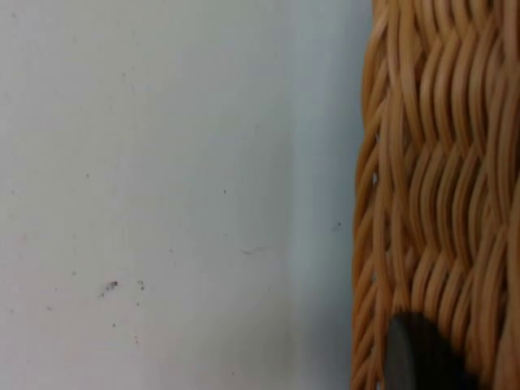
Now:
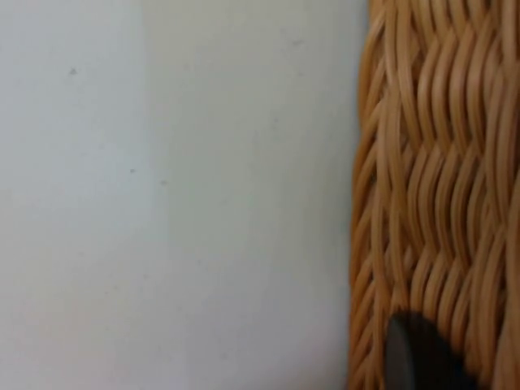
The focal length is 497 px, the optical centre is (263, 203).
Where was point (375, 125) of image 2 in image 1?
moved
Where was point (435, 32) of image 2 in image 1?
moved
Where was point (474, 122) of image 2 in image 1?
moved
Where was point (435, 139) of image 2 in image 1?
moved
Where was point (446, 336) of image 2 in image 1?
on the gripper
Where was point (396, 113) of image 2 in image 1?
moved
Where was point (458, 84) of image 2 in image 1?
moved
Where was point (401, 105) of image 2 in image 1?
moved
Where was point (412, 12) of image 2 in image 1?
moved
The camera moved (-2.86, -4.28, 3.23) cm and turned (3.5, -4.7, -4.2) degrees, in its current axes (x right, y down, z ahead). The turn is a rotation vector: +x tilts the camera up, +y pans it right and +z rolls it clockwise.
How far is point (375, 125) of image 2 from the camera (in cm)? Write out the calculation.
Match in image 1: it moved, so can't triangulate
Estimated depth ≈ 12.5 cm
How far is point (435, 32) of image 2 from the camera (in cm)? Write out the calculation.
Match in image 1: it moved, so can't triangulate
Estimated depth ≈ 11.0 cm
